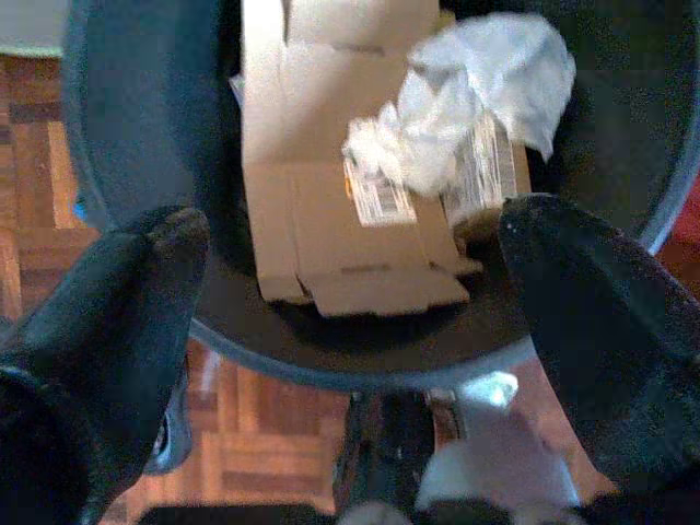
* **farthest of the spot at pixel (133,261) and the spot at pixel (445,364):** The spot at pixel (445,364).
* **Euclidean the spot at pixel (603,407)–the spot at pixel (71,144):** 25 centimetres.
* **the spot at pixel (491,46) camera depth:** 29 centimetres.
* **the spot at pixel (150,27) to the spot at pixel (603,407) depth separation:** 19 centimetres.
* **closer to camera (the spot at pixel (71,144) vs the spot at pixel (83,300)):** The spot at pixel (83,300).
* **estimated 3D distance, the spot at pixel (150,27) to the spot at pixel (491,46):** 21 centimetres.
